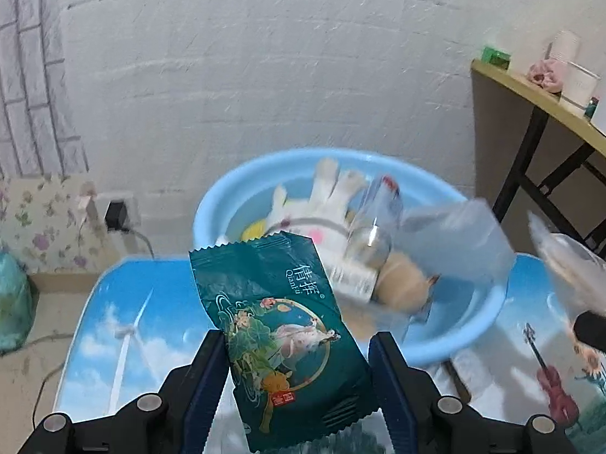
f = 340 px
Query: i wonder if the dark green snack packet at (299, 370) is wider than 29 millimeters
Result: Yes.
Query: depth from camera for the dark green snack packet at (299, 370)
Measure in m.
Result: It's 0.110 meters away.
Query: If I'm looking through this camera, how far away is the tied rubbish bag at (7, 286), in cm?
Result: Approximately 72.6 centimeters.
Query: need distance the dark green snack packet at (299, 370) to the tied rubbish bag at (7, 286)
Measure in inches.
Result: Just about 41.9 inches.
